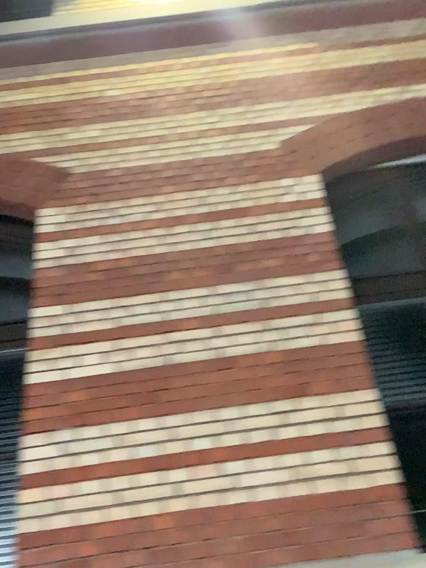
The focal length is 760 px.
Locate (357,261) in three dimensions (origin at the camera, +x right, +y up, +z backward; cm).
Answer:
(84, 13, -443)

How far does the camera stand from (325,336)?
3.81m

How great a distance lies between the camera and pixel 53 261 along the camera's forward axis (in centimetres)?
429

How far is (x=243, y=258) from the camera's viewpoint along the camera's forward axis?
13.8ft

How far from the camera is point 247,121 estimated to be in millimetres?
5043

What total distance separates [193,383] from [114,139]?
200 centimetres

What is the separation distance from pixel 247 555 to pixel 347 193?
249 cm

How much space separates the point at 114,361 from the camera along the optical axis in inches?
150

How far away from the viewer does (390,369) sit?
403 centimetres

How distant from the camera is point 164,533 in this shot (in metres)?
3.17

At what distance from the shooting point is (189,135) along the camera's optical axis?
196 inches

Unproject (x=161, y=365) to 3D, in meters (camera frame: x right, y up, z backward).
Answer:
(-0.26, -0.40, -3.76)

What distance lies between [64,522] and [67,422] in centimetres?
50

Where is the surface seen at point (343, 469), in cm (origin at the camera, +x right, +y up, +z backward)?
(58, -82, -330)

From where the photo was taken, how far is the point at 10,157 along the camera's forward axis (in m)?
4.94
